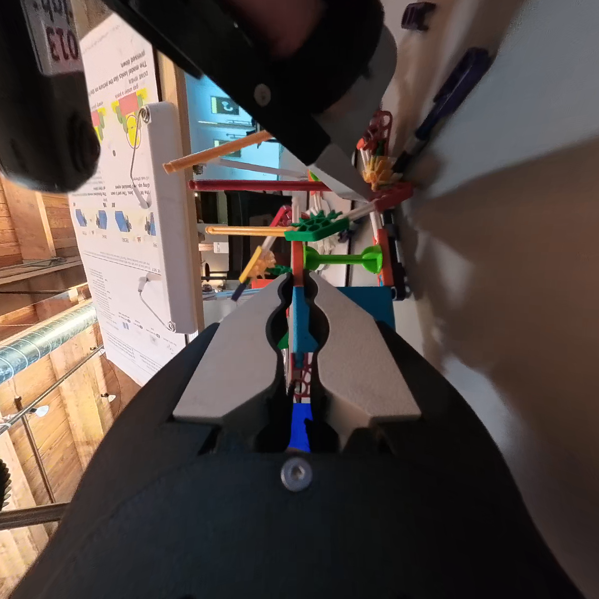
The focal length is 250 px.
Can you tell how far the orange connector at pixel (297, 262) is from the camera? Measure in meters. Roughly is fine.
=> I'd say 0.14 meters.
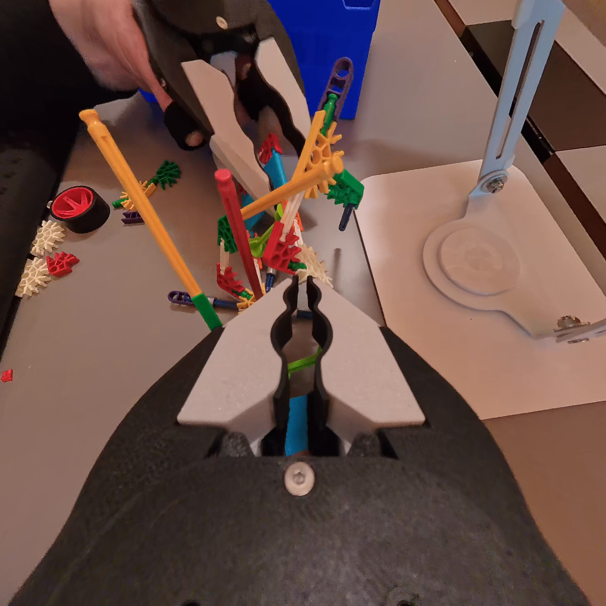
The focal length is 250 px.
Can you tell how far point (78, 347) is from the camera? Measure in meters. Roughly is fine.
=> I'd say 0.21 meters.
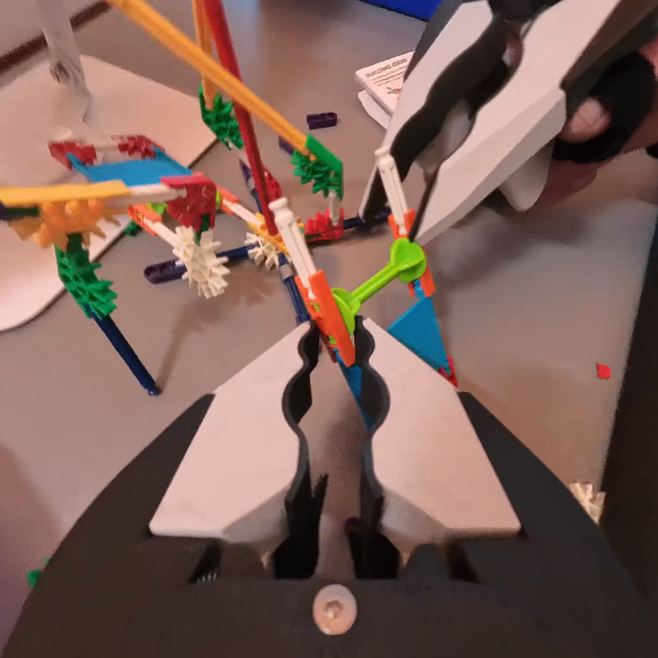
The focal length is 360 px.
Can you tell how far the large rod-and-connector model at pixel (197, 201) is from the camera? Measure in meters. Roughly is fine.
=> I'd say 0.17 meters.
